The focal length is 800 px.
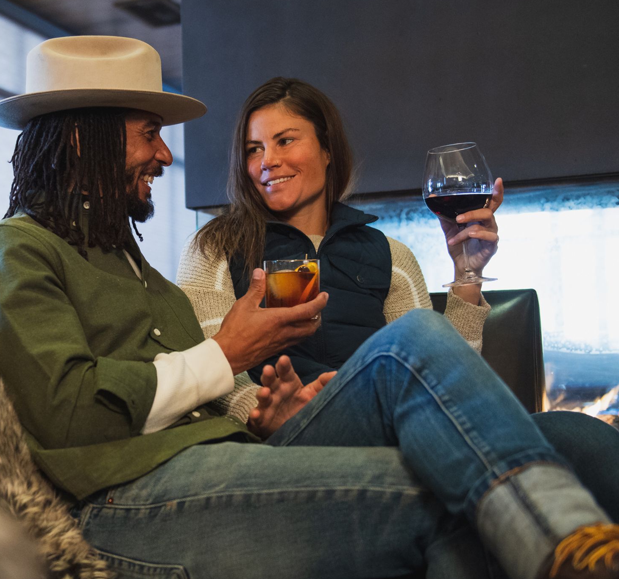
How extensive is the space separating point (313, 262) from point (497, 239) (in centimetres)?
49

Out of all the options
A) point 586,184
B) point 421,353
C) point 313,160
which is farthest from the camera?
point 586,184

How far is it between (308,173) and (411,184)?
84 centimetres

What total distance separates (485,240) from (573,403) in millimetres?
1290

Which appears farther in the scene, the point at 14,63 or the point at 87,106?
the point at 14,63

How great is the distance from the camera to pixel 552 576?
754 millimetres

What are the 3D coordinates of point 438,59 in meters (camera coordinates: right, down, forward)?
(0.46, -0.82, 2.83)

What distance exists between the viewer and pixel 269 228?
203 cm

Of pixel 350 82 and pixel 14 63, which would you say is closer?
pixel 350 82

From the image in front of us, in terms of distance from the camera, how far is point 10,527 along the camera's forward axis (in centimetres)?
38

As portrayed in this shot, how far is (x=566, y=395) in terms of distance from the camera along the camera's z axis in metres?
2.78

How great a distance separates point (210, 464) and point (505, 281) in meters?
1.99

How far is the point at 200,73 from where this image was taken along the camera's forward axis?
3139 mm

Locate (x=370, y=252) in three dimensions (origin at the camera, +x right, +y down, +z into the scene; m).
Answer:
(0.16, -0.09, 2.04)

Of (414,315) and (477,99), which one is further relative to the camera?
(477,99)

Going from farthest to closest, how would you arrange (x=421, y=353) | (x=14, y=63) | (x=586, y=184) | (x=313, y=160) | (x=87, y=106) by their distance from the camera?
(x=14, y=63)
(x=586, y=184)
(x=313, y=160)
(x=87, y=106)
(x=421, y=353)

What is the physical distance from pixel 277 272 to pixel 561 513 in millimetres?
726

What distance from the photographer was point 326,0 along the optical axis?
9.78ft

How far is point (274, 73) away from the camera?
9.97 ft

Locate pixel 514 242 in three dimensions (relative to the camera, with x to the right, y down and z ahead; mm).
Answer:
(735, -170, 2853)

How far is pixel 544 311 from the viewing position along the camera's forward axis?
2.83 m

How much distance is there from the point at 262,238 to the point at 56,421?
3.06 feet

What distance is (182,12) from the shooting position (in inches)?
126
